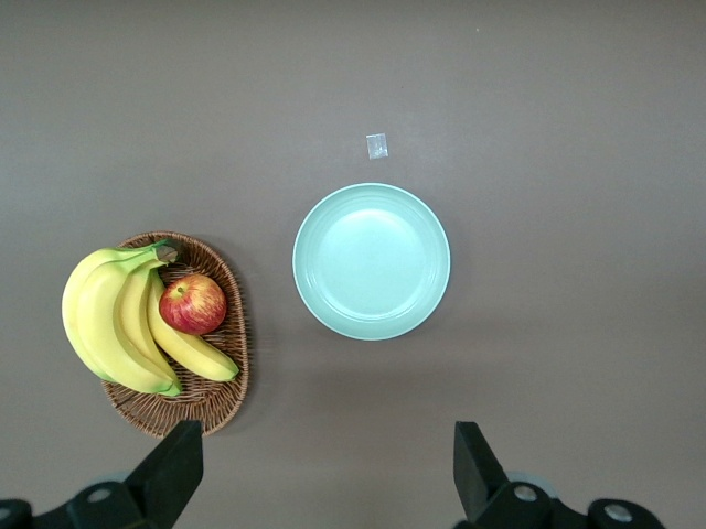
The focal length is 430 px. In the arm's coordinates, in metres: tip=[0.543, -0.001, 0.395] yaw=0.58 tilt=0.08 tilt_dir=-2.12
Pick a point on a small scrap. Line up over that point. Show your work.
Small scrap: at (377, 146)
Going straight down, the gripper lands at: (371, 279)
Offset right in the picture ≈ 0.010 m
Offset up in the picture ≈ 0.170 m
Picture right, in the arm's axes = (cos(yaw), sin(yaw)) = (cos(0.58), sin(0.58)) = (0.836, 0.548)
Picture up, in the arm's axes = (-sin(yaw), cos(yaw)) = (-0.548, 0.836)
Move = offset right × picture right + offset up × picture up = 0.010 × (0.836, 0.548) + 0.170 × (-0.548, 0.836) = (-0.085, 0.148) m
New position = tip + move = (0.543, -0.001) + (-0.085, 0.148) = (0.458, 0.147) m
Distance to move = √((-0.085)² + 0.148²) = 0.171 m
Lined up already (within 0.02 m)? 0.171 ≥ 0.02, so no
